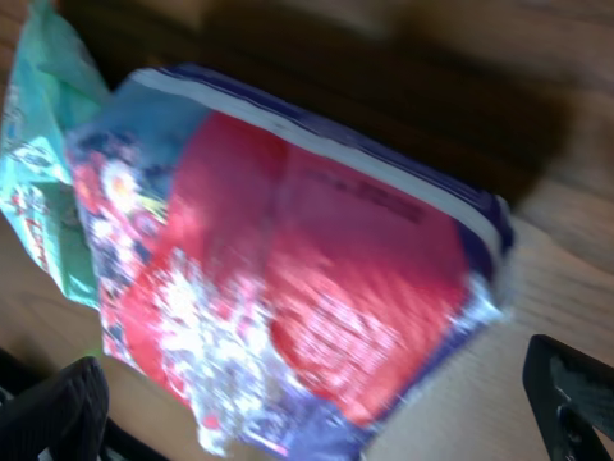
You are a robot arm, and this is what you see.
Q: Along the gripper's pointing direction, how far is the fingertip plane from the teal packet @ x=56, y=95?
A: Looks like 0.074 meters.
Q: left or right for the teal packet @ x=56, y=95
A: I'm going with left.
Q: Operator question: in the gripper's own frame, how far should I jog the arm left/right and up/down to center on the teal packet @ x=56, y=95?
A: The gripper should go 0.084 meters to the left and 0.054 meters up.
